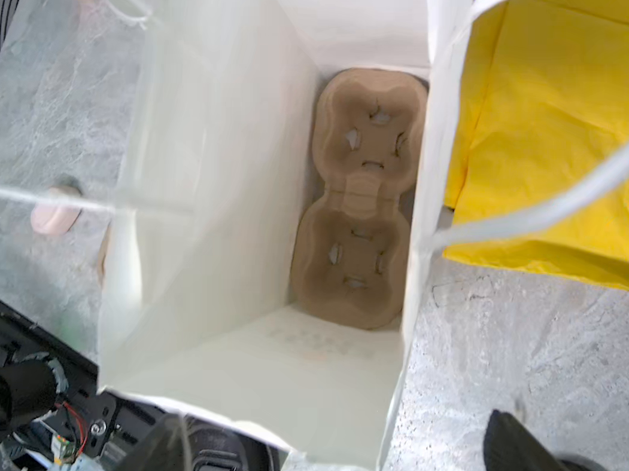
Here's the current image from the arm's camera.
In the photo, the brown cup carrier @ <358, 201> is found to the right of the gripper.
In the gripper's forward direction, the gap from the tips to the brown cup carrier @ <358, 201> measures 27.2 cm.
